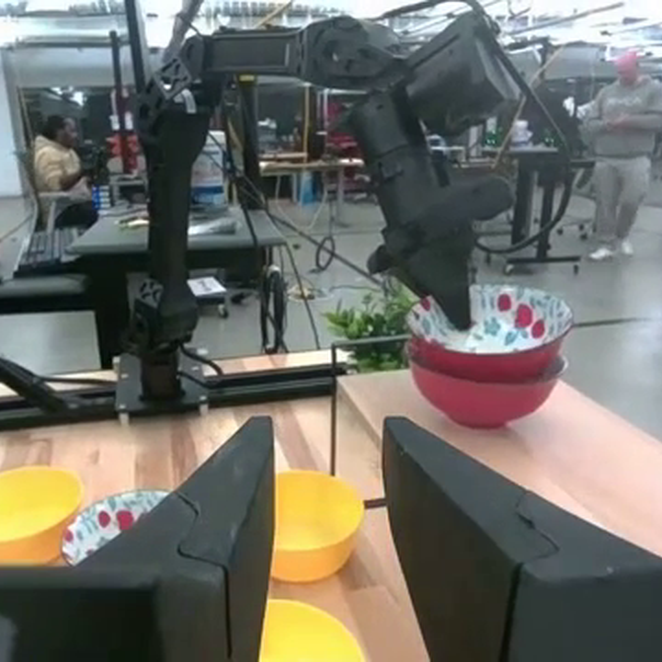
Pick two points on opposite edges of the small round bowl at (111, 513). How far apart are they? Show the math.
Actual size ≈ 9.0 cm
Opposite edges: (63, 548), (148, 489)
Size in the image = √((148 - 63)² + (548 - 489)²) = 103 px
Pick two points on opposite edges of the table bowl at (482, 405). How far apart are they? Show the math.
Actual size ≈ 9.1 cm
Opposite edges: (419, 390), (549, 393)
Size in the image = √((549 - 419)² + (393 - 390)²) = 130 px
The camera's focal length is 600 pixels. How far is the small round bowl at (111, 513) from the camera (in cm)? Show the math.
Depth = focal length × actual size / size in the image = 600 × 9.0 / 103 = 52.4 cm
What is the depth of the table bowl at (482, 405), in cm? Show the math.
Depth = focal length × actual size / size in the image = 600 × 9.1 / 130 = 42.0 cm
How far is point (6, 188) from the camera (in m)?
4.82
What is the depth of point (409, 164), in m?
0.49
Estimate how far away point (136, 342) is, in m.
0.79
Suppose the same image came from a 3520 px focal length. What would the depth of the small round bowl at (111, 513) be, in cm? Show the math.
Depth = focal length × actual size / size in the image = 3520 × 9.0 / 103 = 307.6 cm
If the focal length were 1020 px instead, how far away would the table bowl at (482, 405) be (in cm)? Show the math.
Depth = focal length × actual size / size in the image = 1020 × 9.1 / 130 = 71.4 cm
